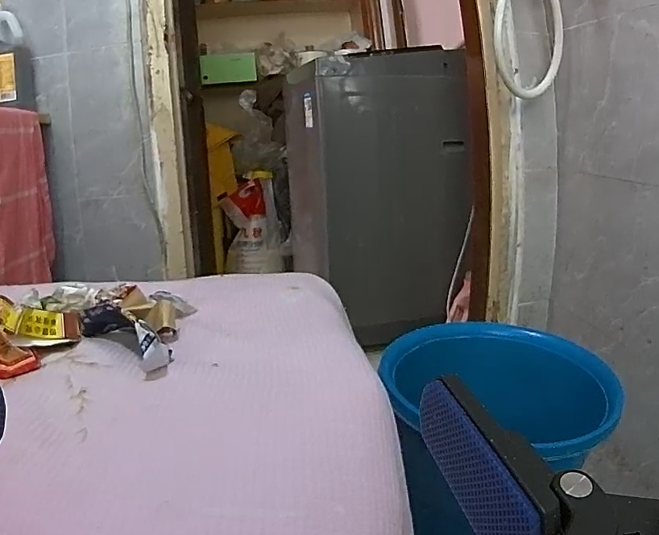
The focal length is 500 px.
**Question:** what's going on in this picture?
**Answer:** a gripper is near a pink-covered surface with crumpled wrappers on it, next to a blue tub, with a big grey appliance in the doorway behind.

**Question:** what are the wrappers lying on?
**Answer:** they're on a surface covered with a light pink cloth.

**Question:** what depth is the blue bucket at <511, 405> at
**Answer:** 59.6 centimeters

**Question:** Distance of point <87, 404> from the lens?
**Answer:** 26.1 centimeters

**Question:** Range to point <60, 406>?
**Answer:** 25.6 centimeters

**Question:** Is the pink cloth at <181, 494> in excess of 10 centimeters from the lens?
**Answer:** yes

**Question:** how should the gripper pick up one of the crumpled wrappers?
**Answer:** pinch it gently from above

